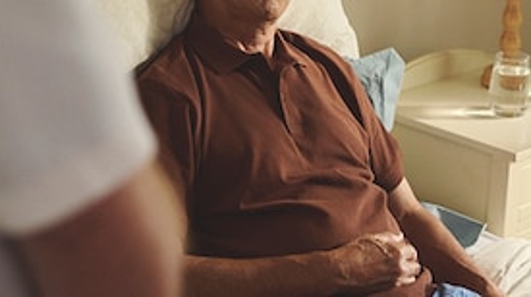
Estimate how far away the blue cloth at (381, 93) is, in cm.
211.1
